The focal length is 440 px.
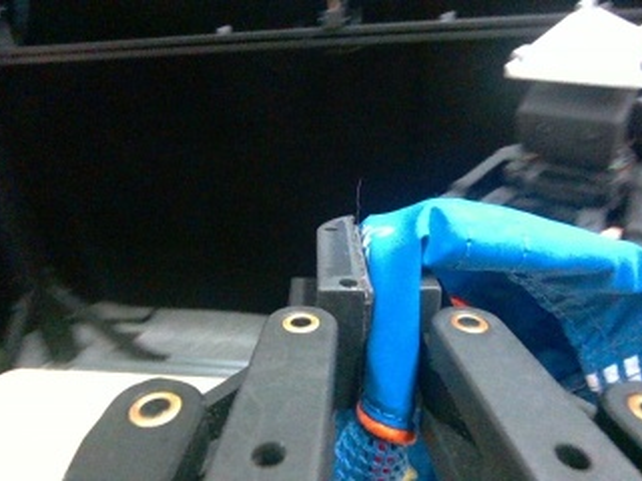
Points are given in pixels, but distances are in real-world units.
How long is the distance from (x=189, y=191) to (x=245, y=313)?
412 millimetres

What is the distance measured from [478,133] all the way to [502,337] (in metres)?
0.952

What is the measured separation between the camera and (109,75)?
3.487 ft

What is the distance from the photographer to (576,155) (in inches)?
8.16

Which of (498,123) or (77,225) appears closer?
(498,123)

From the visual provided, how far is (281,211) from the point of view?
114.6cm

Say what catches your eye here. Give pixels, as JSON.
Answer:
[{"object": "cap", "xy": [516, 271]}]

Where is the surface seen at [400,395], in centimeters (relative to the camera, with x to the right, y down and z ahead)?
(1.4, 2.8, 7.8)

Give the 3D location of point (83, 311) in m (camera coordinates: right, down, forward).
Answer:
(-0.761, 0.228, 1.385)

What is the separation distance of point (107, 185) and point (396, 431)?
4.289 feet

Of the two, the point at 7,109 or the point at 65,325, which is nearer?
the point at 7,109

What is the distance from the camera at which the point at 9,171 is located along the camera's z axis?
46.46 inches

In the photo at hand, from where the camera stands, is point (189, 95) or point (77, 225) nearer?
point (189, 95)

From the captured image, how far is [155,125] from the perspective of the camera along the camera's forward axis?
1104mm

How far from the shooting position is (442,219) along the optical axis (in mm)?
82

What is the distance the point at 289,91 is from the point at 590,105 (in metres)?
0.868

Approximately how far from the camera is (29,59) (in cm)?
101.0

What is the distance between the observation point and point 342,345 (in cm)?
8.1
